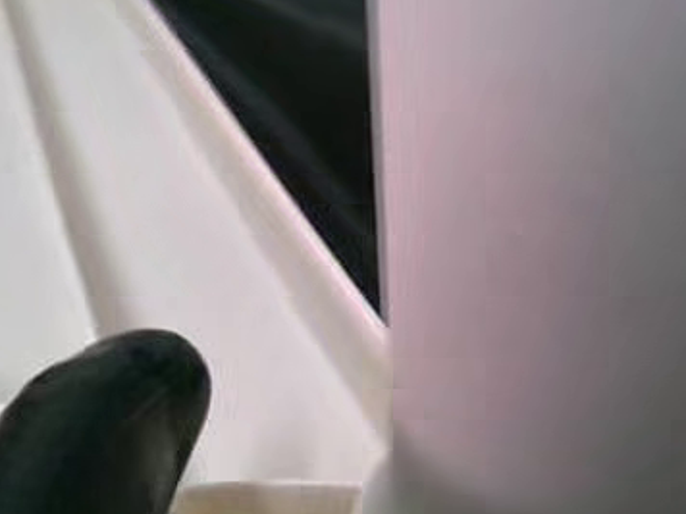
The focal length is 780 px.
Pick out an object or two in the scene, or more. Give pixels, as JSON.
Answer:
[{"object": "leg", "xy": [633, 189]}]

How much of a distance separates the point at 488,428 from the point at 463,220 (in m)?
0.02

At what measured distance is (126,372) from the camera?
0.08 metres

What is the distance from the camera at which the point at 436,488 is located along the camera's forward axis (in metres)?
0.07

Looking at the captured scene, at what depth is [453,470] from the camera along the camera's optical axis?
67mm

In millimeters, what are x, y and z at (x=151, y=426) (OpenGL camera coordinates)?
(-19, -17, -77)

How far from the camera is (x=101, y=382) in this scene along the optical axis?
3.01 inches

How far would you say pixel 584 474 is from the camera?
60mm

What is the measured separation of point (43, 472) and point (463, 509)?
35 millimetres

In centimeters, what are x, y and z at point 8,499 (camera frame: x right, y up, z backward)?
(-2.6, -1.9, -6.1)

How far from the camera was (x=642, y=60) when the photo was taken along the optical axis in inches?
1.95

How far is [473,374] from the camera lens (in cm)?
6.1

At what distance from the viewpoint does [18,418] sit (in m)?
0.07
